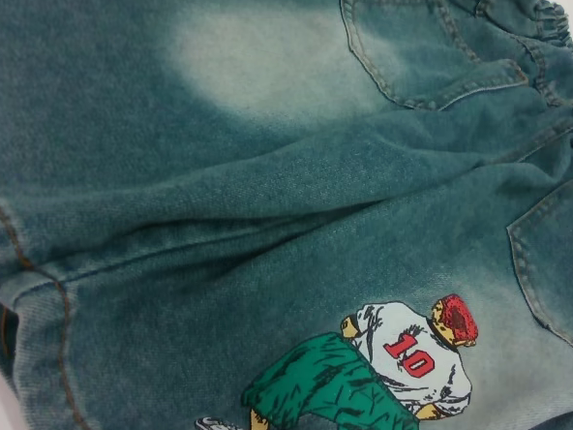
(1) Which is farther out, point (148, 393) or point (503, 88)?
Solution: Point (503, 88) is the more distant one.
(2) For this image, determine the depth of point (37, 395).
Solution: Depth: 17.8cm.
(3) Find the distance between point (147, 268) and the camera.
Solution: I'd estimate 20.7cm.
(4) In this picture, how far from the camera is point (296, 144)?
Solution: I'd estimate 27.2cm.
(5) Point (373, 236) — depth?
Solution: Approximately 28.4cm.
